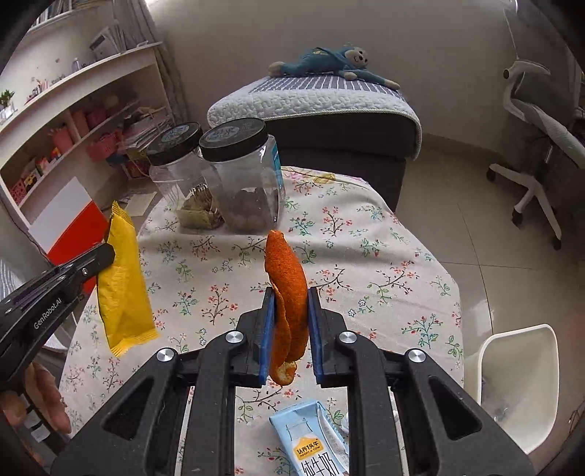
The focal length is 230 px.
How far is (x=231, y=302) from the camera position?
10.96 inches

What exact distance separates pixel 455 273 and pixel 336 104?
56.3 centimetres

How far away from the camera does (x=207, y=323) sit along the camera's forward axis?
0.857 feet

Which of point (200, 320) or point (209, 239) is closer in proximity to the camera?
point (200, 320)

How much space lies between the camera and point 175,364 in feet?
0.194

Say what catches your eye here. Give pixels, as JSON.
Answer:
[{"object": "blue milk carton", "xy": [311, 443]}, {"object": "white bin", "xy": [519, 385]}]

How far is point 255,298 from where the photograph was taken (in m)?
0.280

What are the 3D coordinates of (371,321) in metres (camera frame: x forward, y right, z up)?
(0.243, 0.093, -0.097)

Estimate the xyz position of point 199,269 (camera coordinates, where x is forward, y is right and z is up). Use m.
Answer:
(0.318, -0.141, -0.046)

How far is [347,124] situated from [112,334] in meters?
0.545

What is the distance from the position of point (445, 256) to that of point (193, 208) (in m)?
0.679

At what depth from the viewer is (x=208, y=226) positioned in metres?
0.362

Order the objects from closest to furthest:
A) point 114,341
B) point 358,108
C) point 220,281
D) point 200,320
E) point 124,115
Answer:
point 114,341, point 200,320, point 220,281, point 358,108, point 124,115

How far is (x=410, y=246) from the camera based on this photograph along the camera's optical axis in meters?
0.325

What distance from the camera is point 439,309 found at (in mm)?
236

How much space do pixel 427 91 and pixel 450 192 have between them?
20.47 inches

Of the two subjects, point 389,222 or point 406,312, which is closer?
point 406,312

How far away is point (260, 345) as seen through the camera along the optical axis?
73 millimetres
